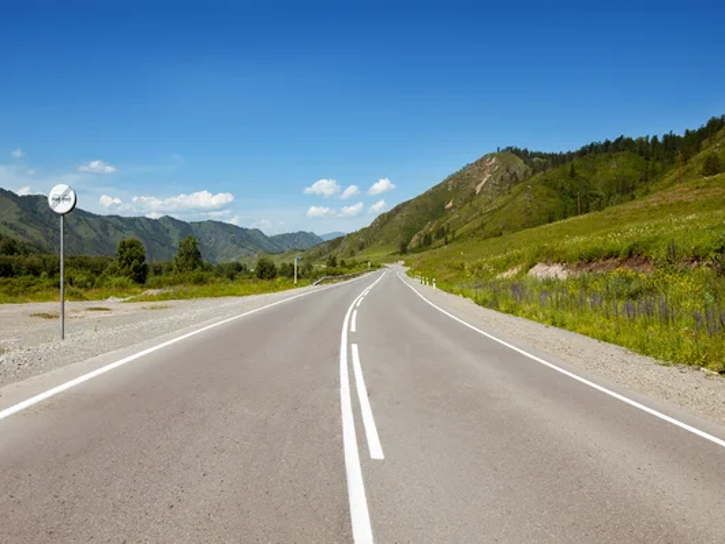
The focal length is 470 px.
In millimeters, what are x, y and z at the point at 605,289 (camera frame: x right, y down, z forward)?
(9928, 732, 19181)

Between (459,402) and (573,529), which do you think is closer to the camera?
(573,529)

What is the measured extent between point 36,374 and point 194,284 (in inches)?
1529

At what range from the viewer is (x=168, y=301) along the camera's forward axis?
2846cm

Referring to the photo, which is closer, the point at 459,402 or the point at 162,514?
the point at 162,514

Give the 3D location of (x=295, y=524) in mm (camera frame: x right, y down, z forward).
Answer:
(-465, 1735, 3196)

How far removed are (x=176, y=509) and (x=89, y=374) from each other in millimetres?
5075

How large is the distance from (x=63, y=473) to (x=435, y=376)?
219 inches

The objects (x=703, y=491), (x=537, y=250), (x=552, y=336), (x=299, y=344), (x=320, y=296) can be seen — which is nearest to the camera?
(x=703, y=491)

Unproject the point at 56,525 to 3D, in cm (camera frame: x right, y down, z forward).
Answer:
(-205, 170, 310)

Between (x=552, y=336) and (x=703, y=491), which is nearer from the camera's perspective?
(x=703, y=491)

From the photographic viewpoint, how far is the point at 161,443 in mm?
4591

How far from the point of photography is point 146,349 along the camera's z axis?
9.81m

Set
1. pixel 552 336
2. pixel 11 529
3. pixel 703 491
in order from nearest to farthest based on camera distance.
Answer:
pixel 11 529 → pixel 703 491 → pixel 552 336

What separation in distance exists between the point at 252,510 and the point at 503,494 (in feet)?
6.41

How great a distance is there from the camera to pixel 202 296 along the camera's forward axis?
32.5 metres

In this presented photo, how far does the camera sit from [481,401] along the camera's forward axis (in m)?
6.49

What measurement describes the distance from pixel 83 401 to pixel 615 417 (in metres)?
6.78

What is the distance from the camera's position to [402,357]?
9.72 metres

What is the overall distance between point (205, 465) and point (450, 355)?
22.4ft

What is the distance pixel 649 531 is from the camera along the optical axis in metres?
3.29

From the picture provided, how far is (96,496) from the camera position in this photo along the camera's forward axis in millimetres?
3485

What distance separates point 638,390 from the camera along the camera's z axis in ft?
24.2
